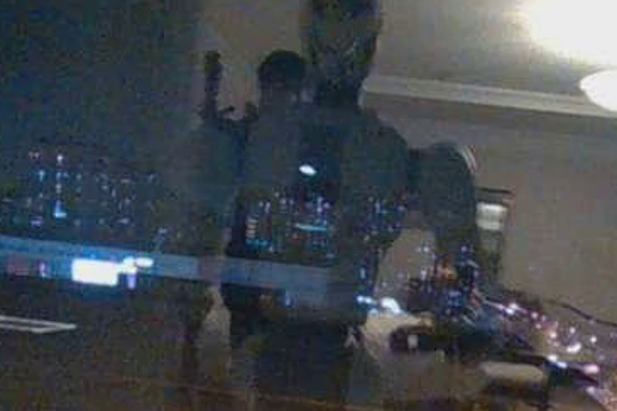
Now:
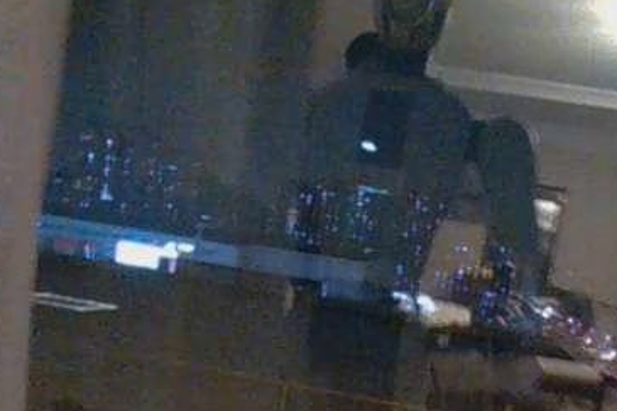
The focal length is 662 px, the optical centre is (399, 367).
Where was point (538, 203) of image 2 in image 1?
[484, 208]
